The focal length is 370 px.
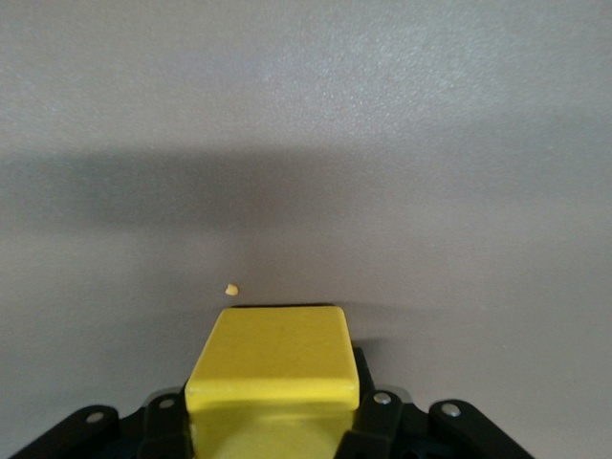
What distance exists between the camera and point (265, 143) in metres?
0.13

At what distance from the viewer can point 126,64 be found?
4.81 inches

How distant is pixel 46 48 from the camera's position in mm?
120

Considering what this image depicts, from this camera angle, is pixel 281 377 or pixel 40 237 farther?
pixel 40 237

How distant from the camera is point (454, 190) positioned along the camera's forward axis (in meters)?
0.14

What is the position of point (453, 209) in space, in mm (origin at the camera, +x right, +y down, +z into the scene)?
(54, -8, 137)

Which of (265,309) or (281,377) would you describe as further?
(265,309)

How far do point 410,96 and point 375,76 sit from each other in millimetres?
14

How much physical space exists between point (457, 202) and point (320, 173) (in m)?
0.05

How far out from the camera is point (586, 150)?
13.3 centimetres

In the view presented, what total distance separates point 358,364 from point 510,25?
0.425 ft

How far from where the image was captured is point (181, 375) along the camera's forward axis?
0.498 ft

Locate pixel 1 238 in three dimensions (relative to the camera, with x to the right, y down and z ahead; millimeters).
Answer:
(-114, 3, 136)

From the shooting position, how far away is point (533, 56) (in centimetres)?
12.4

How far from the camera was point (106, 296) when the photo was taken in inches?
5.60

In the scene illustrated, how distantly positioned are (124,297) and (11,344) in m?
0.05

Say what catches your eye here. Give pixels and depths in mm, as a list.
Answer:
- tiny yellow crumb (229, 288): 143 mm

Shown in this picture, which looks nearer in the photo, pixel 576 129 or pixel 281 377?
pixel 281 377
